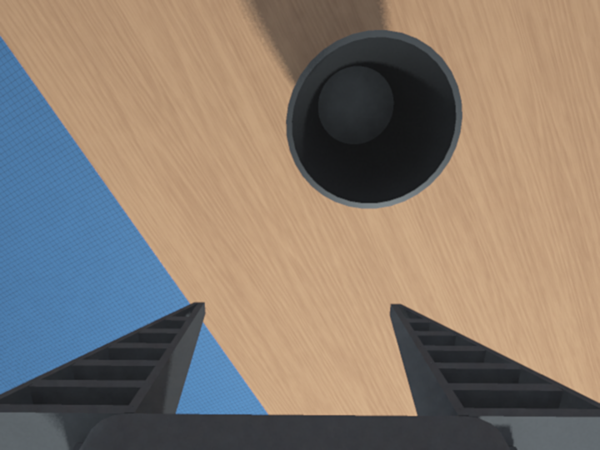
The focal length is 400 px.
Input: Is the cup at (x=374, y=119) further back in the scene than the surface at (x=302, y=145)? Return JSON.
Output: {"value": true}
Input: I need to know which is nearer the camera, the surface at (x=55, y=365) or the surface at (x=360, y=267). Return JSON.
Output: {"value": "surface at (x=360, y=267)"}
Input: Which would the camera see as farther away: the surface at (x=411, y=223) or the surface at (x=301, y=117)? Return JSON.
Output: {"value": "surface at (x=411, y=223)"}
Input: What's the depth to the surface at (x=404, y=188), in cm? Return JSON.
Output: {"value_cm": 21.8}
